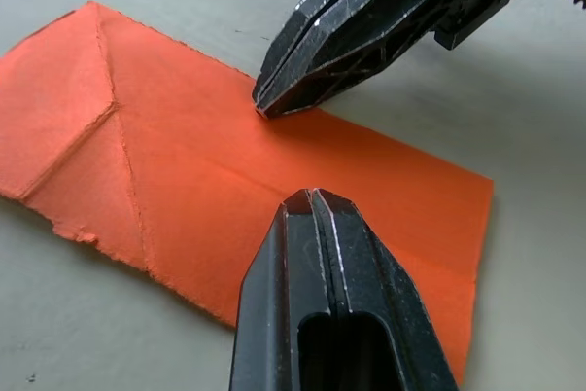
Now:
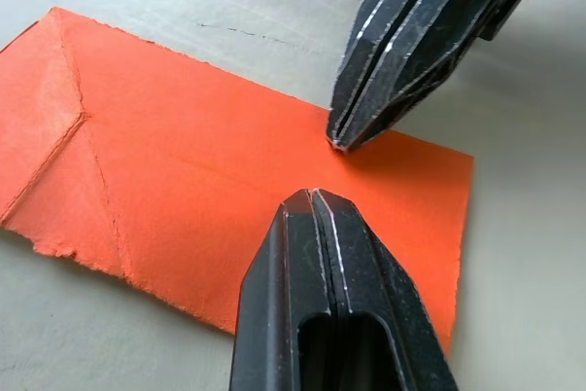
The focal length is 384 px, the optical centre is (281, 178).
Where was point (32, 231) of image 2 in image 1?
[53, 212]
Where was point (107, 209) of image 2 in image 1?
[133, 197]
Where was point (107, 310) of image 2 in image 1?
[123, 300]
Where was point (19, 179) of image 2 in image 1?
[47, 158]
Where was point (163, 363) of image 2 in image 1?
[177, 359]
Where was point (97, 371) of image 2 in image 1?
[108, 361]
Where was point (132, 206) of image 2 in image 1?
[159, 197]
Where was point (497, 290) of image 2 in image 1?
[513, 318]
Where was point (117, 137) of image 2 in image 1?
[147, 128]
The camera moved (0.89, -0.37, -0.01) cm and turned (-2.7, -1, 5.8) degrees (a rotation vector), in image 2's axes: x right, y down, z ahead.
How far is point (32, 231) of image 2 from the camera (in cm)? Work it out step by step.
Same point in image 1: (53, 212)
Lens distortion: small
With the camera's turn undone = (53, 212) rotated by (2.7, 1, -5.8) degrees = (67, 216)
Disparity in x = 67 - 32 = 35 px
Pixels from centre = 67 - 281 = -214 px
Depth = (focal length * move right - pixels from centre * move ahead) / disparity = (384 * 0.89 - (-214) * (-0.01)) / 35 = (341.76 - 2.14) / 35 = 339.62 / 35 = 9.7 cm
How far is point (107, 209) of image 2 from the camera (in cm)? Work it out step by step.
Same point in image 1: (133, 197)
Lens distortion: small
With the camera's turn undone = (133, 197) rotated by (2.7, 1, -5.8) degrees = (143, 193)
Disparity in x = 143 - 107 = 36 px
Pixels from centre = 143 - 281 = -138 px
Depth = (focal length * move right - pixels from centre * move ahead) / disparity = (384 * 0.89 - (-138) * (-0.01)) / 36 = (341.76 - 1.38) / 36 = 340.38 / 36 = 9.5 cm
